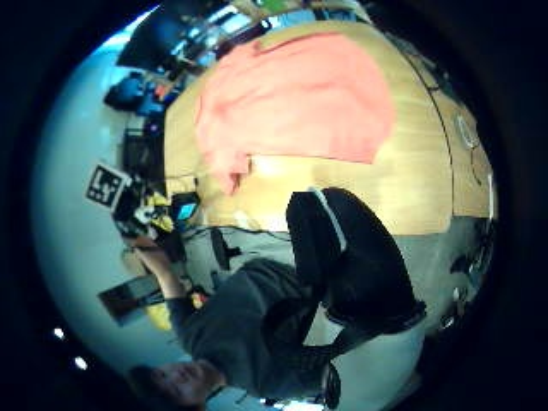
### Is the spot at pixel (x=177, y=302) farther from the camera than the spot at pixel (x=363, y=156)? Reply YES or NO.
YES

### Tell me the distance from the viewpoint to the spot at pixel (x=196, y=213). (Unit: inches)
around 24.0 inches

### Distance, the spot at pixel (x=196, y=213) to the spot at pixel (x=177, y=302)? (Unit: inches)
around 16.3 inches

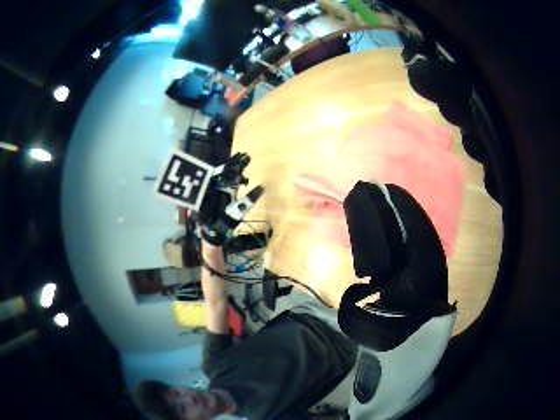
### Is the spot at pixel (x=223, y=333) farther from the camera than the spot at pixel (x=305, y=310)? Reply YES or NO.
NO

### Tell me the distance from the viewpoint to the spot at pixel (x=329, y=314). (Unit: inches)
around 15.7 inches

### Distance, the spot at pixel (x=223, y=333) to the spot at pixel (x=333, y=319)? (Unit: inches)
around 15.6 inches

